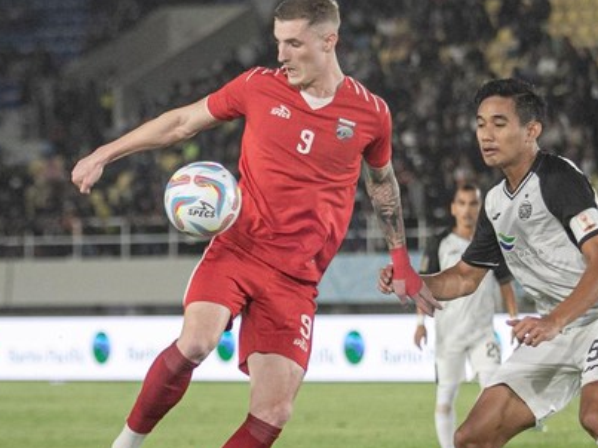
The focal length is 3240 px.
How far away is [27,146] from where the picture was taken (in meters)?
63.5

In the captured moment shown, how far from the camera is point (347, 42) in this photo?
2205 inches

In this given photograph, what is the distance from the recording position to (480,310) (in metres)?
24.9

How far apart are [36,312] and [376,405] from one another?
1649 cm

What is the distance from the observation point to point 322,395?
1482 inches

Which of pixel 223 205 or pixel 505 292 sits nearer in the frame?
pixel 223 205

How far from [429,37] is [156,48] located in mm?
14329

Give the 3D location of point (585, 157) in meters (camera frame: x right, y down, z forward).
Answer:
(4.04, -0.93, 45.75)

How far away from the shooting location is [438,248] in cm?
2516

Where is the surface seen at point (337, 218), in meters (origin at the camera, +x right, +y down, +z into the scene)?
(0.18, -0.02, 14.77)

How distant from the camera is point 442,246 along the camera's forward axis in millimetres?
25336

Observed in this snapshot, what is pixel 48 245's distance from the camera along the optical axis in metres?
51.9

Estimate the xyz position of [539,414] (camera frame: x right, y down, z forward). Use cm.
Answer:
(102, 81, 1378)

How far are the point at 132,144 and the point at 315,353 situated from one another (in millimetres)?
27150

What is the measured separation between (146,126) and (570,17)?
41.3 metres

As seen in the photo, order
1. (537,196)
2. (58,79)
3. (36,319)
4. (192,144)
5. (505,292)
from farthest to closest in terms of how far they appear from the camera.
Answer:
(58,79) → (192,144) → (36,319) → (505,292) → (537,196)

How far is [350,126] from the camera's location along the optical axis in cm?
1454

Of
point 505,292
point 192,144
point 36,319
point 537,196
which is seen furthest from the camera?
point 192,144

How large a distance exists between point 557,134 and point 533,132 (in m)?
33.1

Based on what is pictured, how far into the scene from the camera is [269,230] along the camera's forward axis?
14.4m

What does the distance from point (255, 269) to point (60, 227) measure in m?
38.2

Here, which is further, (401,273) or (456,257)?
(456,257)

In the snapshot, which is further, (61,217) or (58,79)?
(58,79)
